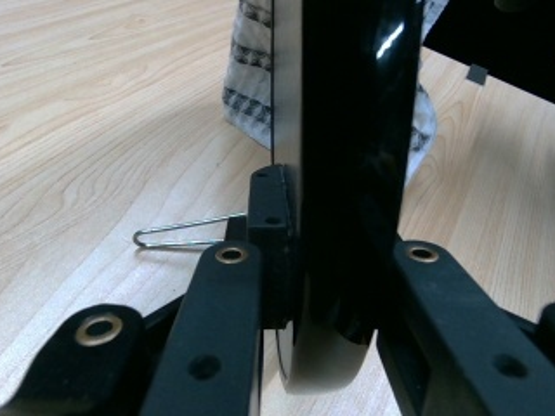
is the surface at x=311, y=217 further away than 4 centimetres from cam Yep.
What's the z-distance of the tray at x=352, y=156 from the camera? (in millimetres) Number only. 61
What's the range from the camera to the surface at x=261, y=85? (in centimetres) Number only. 24.9
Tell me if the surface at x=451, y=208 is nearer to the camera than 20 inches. Yep.
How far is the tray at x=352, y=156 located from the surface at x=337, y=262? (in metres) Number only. 0.020
